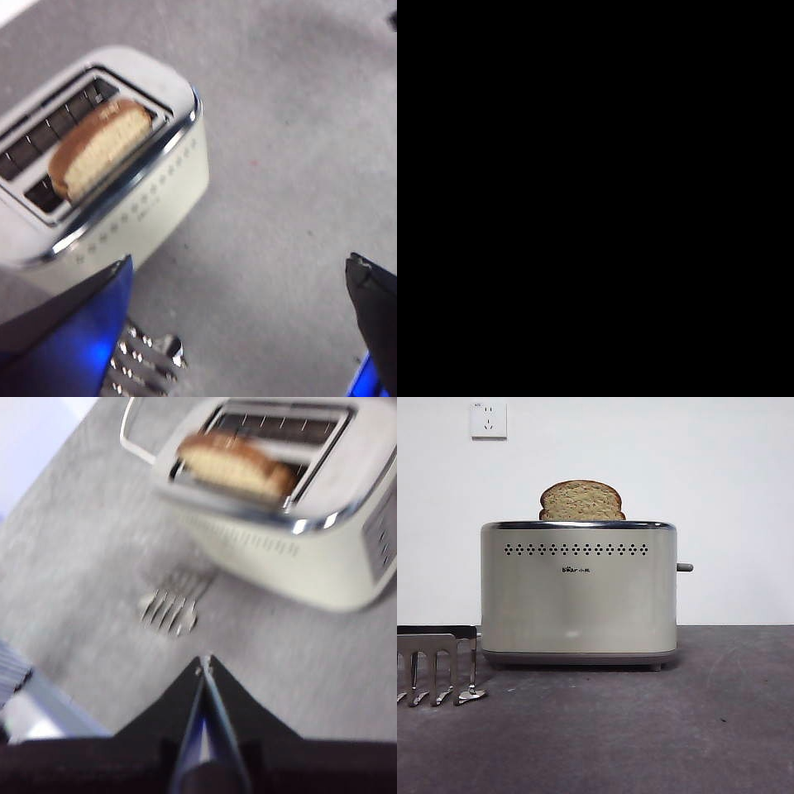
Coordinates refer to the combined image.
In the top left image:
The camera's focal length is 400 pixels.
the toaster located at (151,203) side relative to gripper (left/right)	left
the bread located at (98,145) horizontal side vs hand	left
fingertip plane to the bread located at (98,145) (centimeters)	21
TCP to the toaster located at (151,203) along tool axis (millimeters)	267
